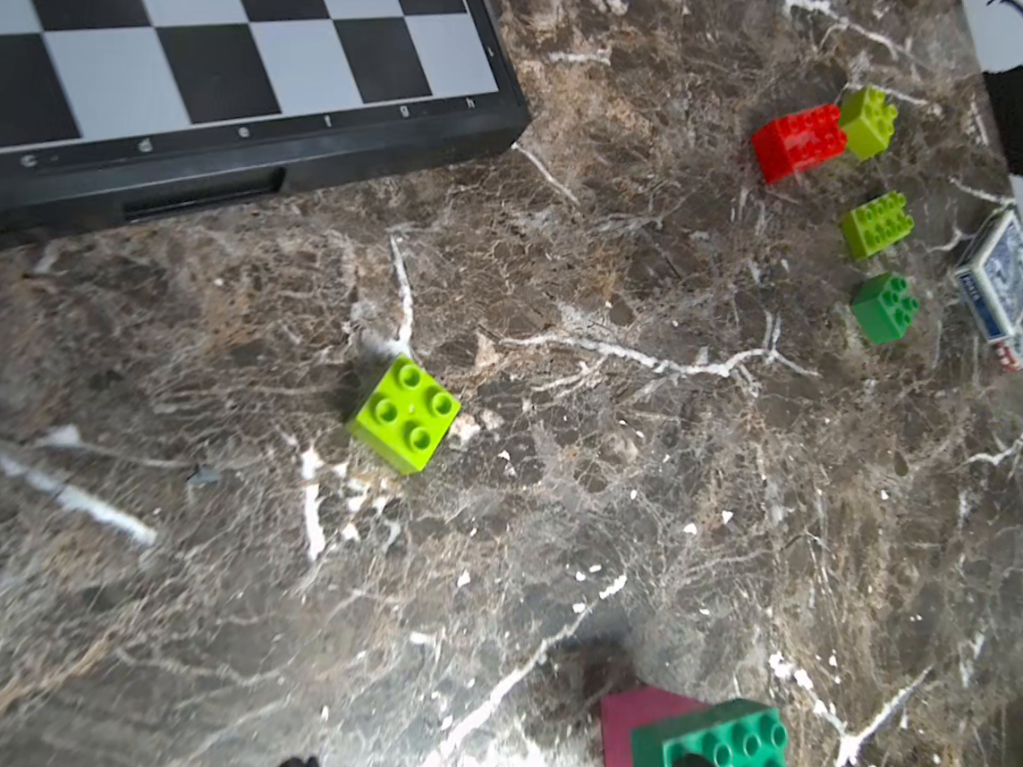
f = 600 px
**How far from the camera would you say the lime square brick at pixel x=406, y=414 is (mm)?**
Depth: 230 mm.

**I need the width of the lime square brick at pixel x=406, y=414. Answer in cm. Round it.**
Roughly 3 cm.

